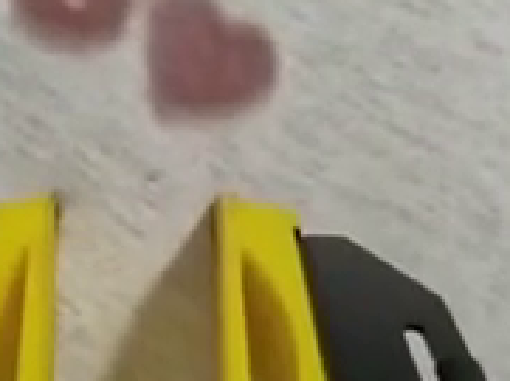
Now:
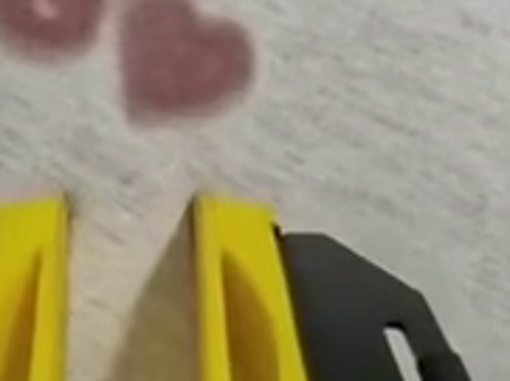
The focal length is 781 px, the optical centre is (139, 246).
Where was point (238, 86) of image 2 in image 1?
[261, 89]
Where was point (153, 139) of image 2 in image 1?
[178, 137]
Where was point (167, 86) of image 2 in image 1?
[193, 84]
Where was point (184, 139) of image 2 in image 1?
[209, 139]
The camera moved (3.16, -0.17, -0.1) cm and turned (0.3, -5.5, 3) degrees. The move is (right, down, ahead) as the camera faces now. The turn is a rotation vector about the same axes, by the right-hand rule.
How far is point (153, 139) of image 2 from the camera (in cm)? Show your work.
Same point in image 1: (178, 137)
Lens distortion: small
Corrected for the turn = (178, 137) rotated by (-0.3, 5.5, -3) degrees = (248, 136)
Disparity in x = 248 - 153 = 95 px
Pixels from centre = 248 - 139 = 109 px
Depth = (focal length · move right - pixels from centre · move ahead) / disparity = (781 · 3.16 - 109 · (-0.1)) / 95 = (2467.96 - (-10.9)) / 95 = 2478.86 / 95 = 26.1 cm
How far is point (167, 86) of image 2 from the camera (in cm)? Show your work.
Same point in image 1: (193, 84)
Lens distortion: small
Corrected for the turn = (193, 84) rotated by (-0.3, 5.5, -3) degrees = (260, 82)
Disparity in x = 260 - 167 = 93 px
Pixels from centre = 260 - 139 = 121 px
Depth = (focal length · move right - pixels from centre · move ahead) / disparity = (781 · 3.16 - 121 · (-0.1)) / 93 = (2467.96 - (-12.1)) / 93 = 2480.06 / 93 = 26.7 cm
